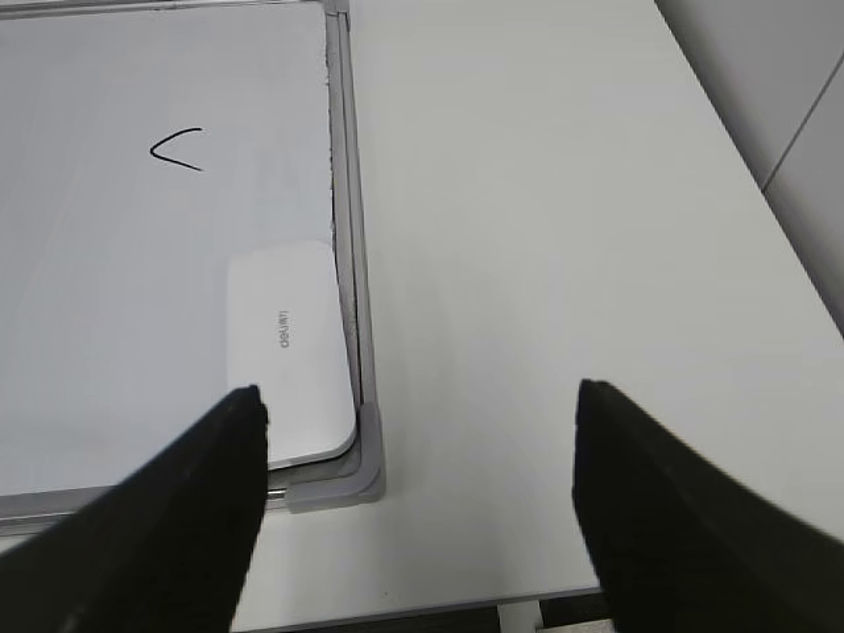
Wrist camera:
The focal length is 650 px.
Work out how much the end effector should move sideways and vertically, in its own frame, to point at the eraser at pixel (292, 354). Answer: left: 0.063 metres, down: 0.098 metres
